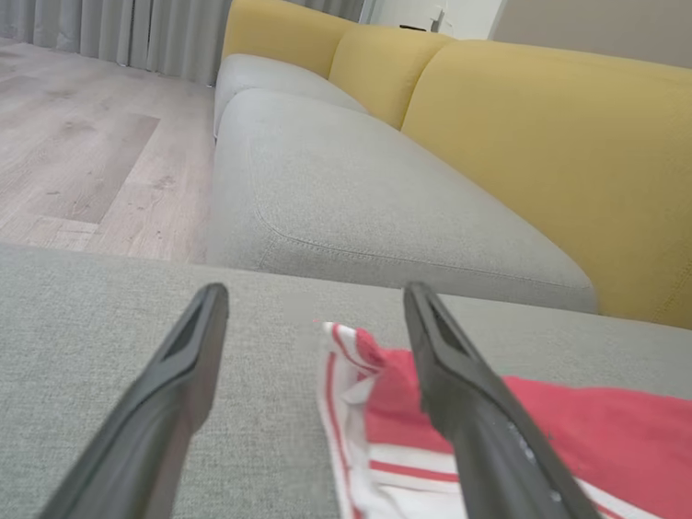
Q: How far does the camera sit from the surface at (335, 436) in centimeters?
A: Approx. 21.2 cm
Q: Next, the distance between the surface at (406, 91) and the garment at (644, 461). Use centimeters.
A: Approx. 153.5 cm
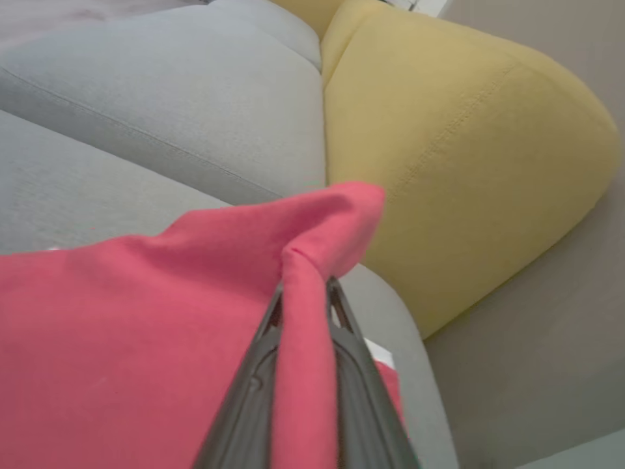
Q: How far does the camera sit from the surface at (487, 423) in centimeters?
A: Approx. 51.2 cm
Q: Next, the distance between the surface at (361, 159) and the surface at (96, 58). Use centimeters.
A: Approx. 45.8 cm
